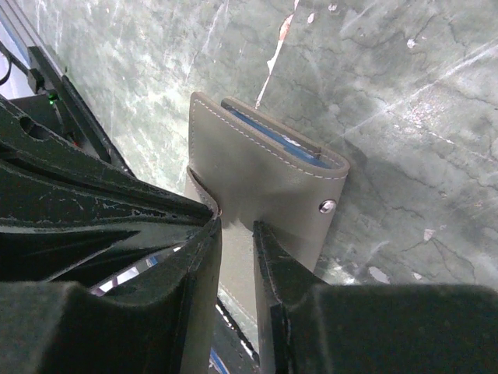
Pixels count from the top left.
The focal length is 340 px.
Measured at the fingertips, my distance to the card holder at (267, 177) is 29 mm.
